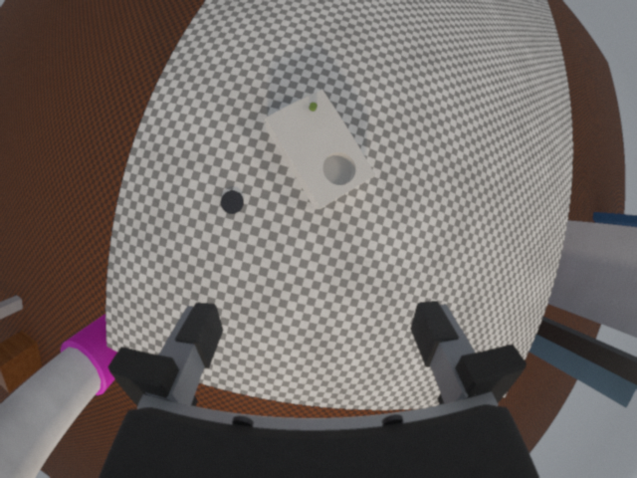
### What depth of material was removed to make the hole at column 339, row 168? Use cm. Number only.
1.4

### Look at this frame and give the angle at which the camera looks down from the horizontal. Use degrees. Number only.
79

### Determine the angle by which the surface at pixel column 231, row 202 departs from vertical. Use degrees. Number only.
90

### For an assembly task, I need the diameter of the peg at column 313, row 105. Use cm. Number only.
0.7

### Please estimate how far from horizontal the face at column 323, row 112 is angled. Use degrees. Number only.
0

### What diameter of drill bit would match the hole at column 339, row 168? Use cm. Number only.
3.1

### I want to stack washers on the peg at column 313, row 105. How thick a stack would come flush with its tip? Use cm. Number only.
0.6

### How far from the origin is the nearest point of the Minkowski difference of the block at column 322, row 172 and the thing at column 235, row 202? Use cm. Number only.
5.5

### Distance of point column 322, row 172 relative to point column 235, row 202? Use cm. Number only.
9.2

